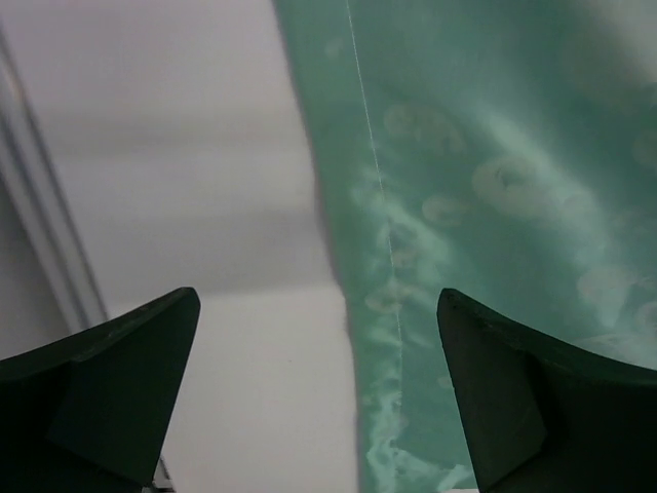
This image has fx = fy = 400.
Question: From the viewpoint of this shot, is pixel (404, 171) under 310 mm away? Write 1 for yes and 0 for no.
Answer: 1

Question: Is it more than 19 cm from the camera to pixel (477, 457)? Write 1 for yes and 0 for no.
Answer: 0

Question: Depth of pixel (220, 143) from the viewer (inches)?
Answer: 8.0 in

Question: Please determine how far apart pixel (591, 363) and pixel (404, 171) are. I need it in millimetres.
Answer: 150 mm

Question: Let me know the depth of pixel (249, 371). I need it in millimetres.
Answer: 272 mm

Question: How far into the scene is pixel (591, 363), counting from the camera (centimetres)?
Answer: 7.6 cm

